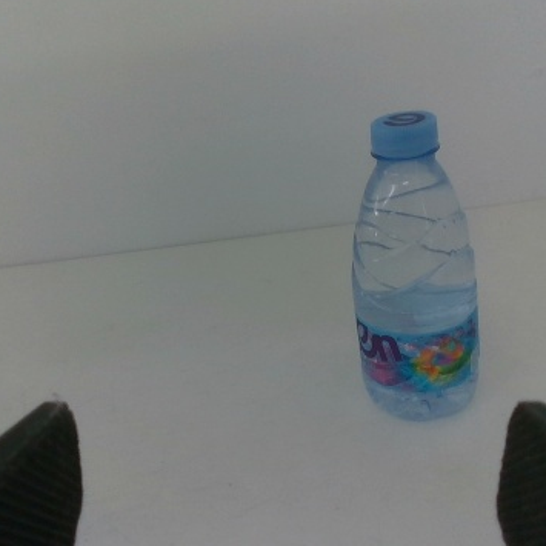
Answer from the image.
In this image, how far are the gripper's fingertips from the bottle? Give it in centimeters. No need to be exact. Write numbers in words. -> twenty-two centimetres
